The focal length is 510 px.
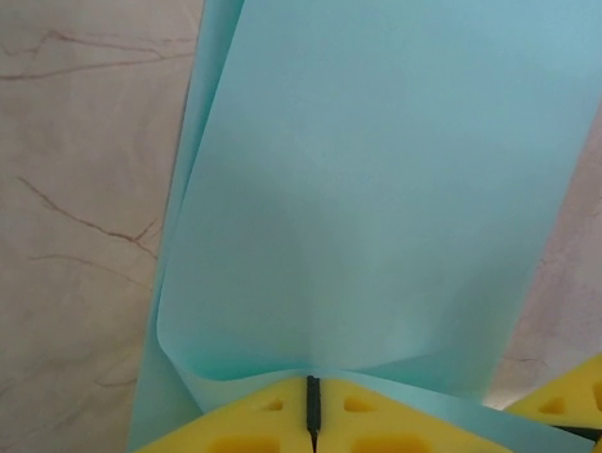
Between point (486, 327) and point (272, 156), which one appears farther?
point (486, 327)

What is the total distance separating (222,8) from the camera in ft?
0.22

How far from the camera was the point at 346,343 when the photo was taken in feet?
0.32

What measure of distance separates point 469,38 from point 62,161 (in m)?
0.07

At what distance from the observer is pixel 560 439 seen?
0.10 meters

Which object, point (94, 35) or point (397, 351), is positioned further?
point (397, 351)

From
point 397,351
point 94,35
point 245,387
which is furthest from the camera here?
point 397,351

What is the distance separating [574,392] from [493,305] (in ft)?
0.08

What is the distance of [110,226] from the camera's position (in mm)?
67

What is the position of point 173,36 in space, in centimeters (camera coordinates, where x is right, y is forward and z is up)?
(-1.6, 6.4, 2.4)

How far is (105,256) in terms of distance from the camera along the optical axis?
0.224ft

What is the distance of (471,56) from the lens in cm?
9.5

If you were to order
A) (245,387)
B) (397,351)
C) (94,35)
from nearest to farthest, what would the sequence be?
(94,35) → (245,387) → (397,351)

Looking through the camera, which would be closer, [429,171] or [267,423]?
[267,423]

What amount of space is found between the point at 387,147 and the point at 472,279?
0.144ft

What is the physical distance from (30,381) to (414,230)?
7.0 cm

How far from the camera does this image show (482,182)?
4.26 inches

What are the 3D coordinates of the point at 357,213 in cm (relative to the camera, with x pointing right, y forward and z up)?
(1.0, 9.1, 0.2)

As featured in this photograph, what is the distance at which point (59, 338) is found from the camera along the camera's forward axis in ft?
0.22

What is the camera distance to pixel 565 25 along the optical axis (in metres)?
0.11

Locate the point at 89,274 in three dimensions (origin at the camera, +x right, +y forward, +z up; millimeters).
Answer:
(-28, 68, -6)

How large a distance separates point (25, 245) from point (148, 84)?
2.5 centimetres
